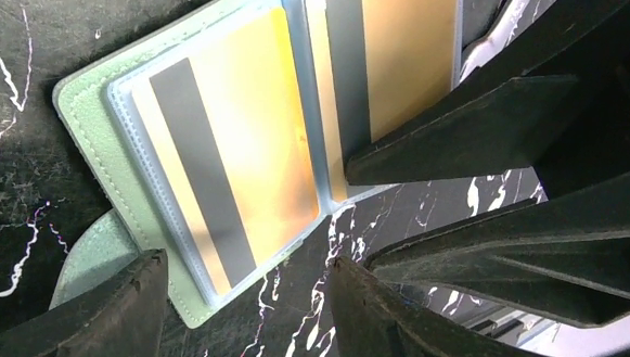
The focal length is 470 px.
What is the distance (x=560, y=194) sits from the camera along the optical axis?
18.8cm

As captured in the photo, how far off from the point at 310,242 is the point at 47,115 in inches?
4.98

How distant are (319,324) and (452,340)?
0.547 ft

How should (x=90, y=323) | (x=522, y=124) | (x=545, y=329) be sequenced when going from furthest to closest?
(x=545, y=329), (x=522, y=124), (x=90, y=323)

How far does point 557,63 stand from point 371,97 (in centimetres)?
5.8

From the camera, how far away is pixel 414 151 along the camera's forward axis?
0.177 meters

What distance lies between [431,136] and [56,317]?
132 millimetres

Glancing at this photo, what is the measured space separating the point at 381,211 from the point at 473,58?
0.088 meters

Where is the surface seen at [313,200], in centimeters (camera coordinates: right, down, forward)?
(-0.1, 0.9, 18.4)

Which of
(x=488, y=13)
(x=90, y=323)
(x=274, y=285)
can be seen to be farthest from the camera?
(x=488, y=13)

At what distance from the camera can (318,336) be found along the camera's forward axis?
24.4cm

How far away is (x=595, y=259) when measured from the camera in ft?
0.500

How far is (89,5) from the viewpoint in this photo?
111 mm

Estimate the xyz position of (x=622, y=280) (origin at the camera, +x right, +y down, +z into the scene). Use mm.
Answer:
(92, 31, 151)

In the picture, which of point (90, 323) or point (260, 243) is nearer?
point (90, 323)

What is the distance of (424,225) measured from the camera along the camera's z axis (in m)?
0.285

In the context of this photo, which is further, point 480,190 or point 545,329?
point 545,329

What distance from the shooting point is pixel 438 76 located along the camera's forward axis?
190 millimetres

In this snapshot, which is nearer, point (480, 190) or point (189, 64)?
point (189, 64)

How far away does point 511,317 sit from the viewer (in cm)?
51.6

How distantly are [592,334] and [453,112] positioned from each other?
2.101ft

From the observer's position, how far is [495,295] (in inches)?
6.48

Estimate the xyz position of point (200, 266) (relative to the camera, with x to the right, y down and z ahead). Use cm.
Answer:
(-3.8, 2.9, 14.9)
